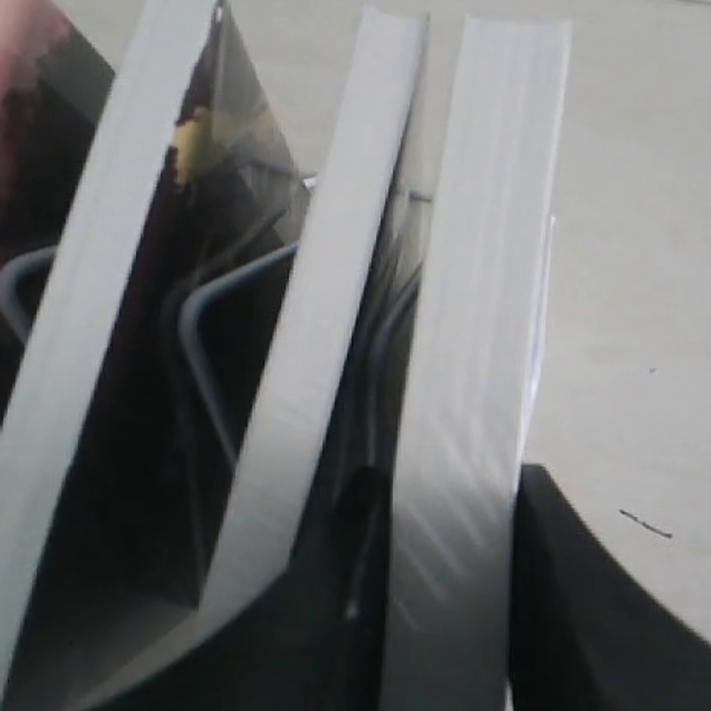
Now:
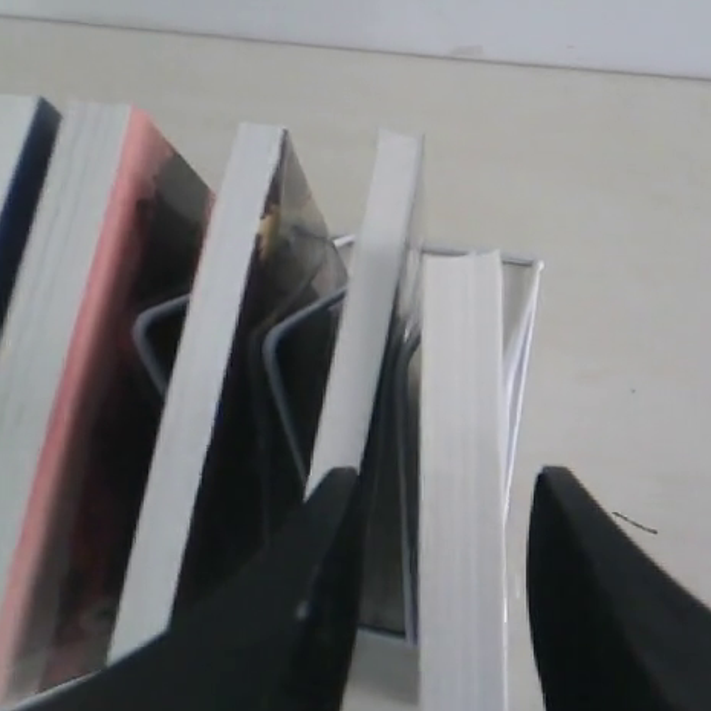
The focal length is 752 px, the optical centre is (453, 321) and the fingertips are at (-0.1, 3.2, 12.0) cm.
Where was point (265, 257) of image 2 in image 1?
[184, 183]
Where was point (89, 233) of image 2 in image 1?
out of view
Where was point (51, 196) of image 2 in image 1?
out of view
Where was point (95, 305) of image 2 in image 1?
out of view
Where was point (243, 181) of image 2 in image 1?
[154, 66]
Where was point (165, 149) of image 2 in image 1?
[57, 20]
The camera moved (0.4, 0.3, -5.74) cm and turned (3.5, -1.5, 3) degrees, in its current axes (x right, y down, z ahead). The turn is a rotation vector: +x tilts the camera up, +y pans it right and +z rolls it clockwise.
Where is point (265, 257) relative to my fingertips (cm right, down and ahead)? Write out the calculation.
In image 1: (184, 183)
Lens distortion: small
Without the rotation = (184, 183) rotated by (-3.5, 1.5, -3) degrees = (203, 244)
Parallax in x = 203 - 265 = -62 px
Pixels from centre = 203 - 453 = -250 px
Depth = (focal length * move right - pixels from centre * move ahead) / parallax = (752 * 0.4 - (-250) * (-5.74)) / (-62) = (300.8 - 1435) / (-62) = -1134.2 / (-62) = 18.3 cm
Right of the camera = (x - centre x) * depth / focal length = (265 - 453) * 18.3 / 752 = -4.6 cm
Down from the camera = (y - centre y) * depth / focal length = (257 - 321) * 18.3 / 752 = -1.6 cm
Offset = (right, down, depth) - fingertips = (-4.6, -1.6, 18.3) - (-0.1, 3.2, 12.0) = (-4.5, -4.8, 6.3) cm
Would the fingertips close on that exact spot? no
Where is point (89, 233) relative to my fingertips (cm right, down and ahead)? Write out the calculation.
In image 1: out of view, so can't triangulate
Estimated depth ~ 18.4 cm
Right of the camera = (x - centre x) * depth / focal length = (89 - 453) * 18.4 / 752 = -8.9 cm
Down from the camera = (y - centre y) * depth / focal length = (233 - 321) * 18.4 / 752 = -2.2 cm
Offset = (right, down, depth) - fingertips = (-8.9, -2.2, 18.4) - (-0.1, 3.2, 12.0) = (-8.8, -5.4, 6.4) cm
Would the fingertips close on that exact spot? no
